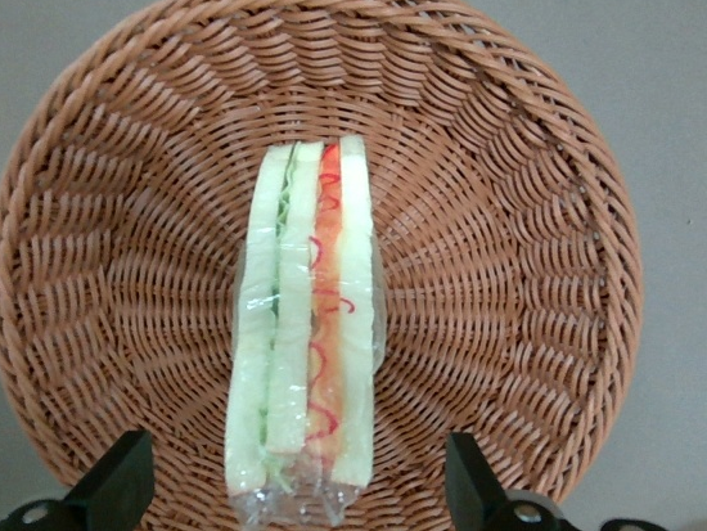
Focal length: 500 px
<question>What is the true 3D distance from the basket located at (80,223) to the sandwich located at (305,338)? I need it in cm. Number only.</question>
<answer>14.1</answer>
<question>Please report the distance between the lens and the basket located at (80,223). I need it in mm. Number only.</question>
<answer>238</answer>
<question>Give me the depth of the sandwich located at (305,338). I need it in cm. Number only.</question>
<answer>17.2</answer>
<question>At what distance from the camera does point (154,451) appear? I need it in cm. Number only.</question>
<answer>26.6</answer>
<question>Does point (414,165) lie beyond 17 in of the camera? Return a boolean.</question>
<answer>false</answer>
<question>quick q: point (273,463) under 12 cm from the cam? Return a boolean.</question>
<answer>false</answer>
